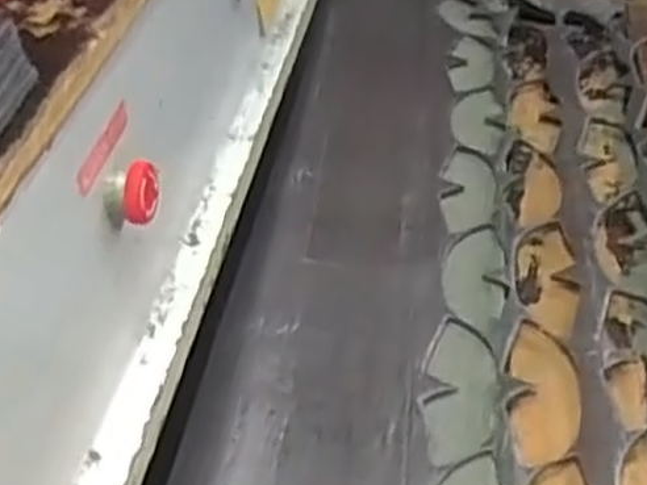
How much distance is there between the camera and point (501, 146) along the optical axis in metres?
0.996

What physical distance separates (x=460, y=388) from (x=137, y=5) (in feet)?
1.219

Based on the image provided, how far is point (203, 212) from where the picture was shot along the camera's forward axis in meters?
0.786

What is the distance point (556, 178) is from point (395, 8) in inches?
15.11

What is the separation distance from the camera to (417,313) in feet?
2.669

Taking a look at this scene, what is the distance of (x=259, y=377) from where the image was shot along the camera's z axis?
767 mm

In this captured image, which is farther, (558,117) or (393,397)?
(558,117)

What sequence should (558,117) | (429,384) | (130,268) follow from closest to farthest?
1. (130,268)
2. (429,384)
3. (558,117)

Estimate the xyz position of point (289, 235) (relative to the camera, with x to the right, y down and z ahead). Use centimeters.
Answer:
(-3.0, -0.6, 88.0)

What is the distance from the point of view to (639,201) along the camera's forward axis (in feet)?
2.912

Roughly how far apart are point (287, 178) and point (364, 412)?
26.4 centimetres

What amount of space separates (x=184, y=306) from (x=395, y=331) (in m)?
0.188

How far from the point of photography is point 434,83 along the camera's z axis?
1090 millimetres

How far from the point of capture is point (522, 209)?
92.8 cm

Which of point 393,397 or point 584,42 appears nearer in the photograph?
point 393,397

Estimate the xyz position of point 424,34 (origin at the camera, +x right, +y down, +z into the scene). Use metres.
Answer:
(0.125, -0.258, 1.168)

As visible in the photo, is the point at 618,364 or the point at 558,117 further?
the point at 558,117

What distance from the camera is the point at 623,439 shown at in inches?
26.84

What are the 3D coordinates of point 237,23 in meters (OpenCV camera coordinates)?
(-0.081, -0.206, 0.894)

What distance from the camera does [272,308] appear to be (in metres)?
0.818

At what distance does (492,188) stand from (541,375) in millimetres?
240

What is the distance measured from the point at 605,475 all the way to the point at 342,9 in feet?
2.352

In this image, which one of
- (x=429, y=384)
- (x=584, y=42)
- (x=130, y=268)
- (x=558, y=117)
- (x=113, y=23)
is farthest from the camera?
(x=584, y=42)
